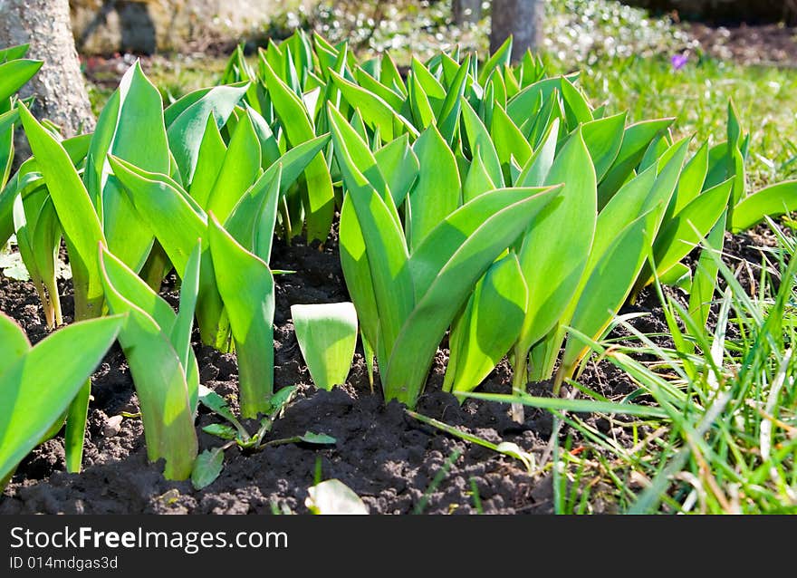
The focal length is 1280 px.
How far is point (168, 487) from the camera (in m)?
0.660
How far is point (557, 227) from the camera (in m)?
0.696
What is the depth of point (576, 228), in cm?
69.4
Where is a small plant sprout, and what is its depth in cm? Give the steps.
Pixel: (159, 359)
Edges: (105, 248), (183, 478)
Size in the image = sqrt((183 - 105)^2 + (478 - 248)^2) = 243 px
True size: about 12.0 cm
Depth = focal length * true size / size in the image = 1280 * 12.0 / 243 = 63.2 cm
